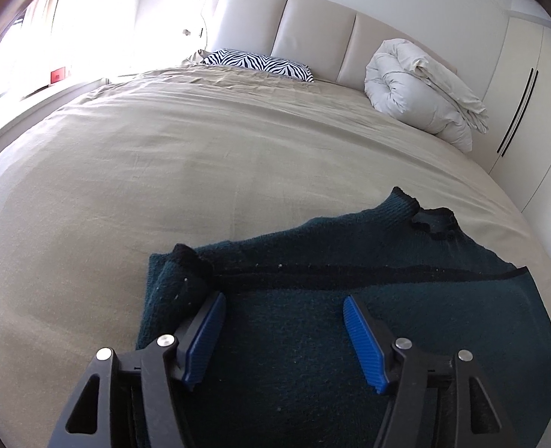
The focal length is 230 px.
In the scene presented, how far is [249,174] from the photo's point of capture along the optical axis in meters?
0.21

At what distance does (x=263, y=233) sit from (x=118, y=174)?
5.78 inches

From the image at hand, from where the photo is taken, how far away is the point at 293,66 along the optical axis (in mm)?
1061

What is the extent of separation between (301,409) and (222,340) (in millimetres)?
51

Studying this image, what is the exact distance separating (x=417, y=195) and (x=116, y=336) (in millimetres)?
363

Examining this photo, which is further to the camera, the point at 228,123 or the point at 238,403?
the point at 228,123

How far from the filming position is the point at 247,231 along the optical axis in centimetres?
15.8

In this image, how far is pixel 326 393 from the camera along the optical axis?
86 millimetres

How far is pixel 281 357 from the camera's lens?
0.326 feet

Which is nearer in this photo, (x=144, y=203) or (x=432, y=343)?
(x=432, y=343)

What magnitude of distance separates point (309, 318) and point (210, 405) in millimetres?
70

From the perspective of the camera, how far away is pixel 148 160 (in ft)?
0.65

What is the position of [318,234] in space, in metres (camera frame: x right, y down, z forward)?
(0.031, 0.007, 0.161)

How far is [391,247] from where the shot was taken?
0.17 m

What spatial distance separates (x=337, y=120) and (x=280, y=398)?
1.825 ft

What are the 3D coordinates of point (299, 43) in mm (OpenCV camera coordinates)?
(138, -1153, 1128)

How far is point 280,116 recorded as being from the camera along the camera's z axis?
0.40 meters

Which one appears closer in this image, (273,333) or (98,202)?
(273,333)

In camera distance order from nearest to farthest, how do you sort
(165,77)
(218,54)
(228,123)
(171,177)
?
(171,177), (228,123), (165,77), (218,54)

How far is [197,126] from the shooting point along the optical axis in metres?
0.28

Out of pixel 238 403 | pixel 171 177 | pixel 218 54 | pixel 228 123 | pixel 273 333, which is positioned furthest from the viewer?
pixel 218 54

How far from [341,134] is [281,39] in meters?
1.24

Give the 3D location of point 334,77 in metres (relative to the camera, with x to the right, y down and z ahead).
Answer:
(0.375, -0.969, 1.250)
